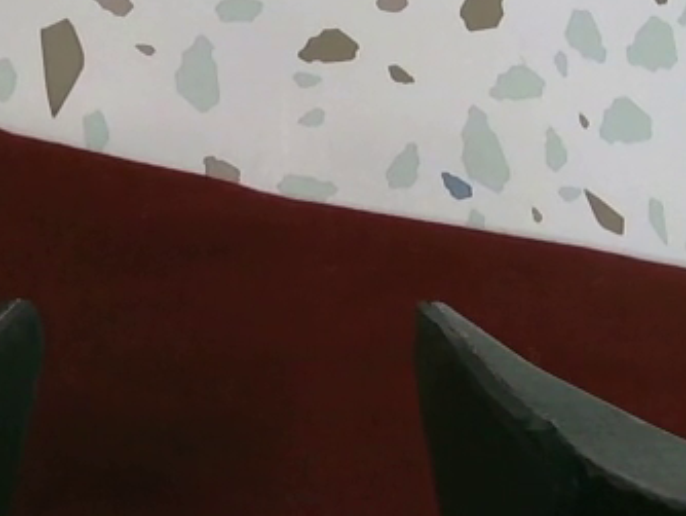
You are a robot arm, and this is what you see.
sensor-to-maroon cloth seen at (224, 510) distance ... 7.9 inches
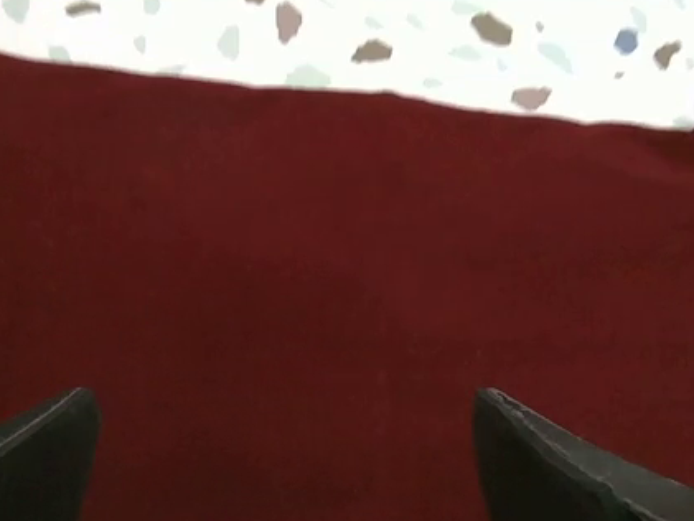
sensor-to-maroon cloth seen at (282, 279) distance ... 9.7 inches
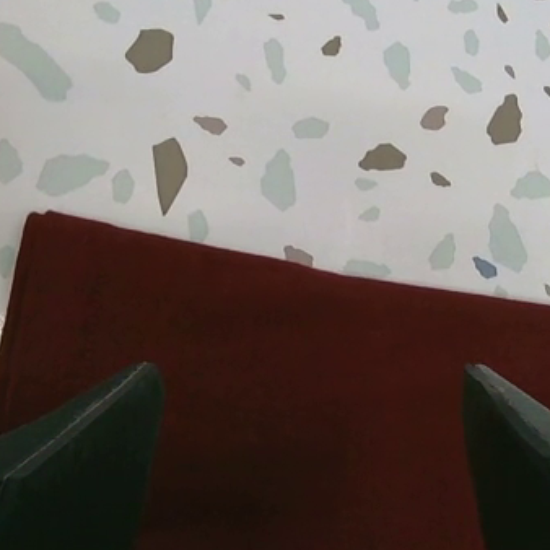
sensor-to-maroon cloth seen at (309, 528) distance ... 7.9 inches
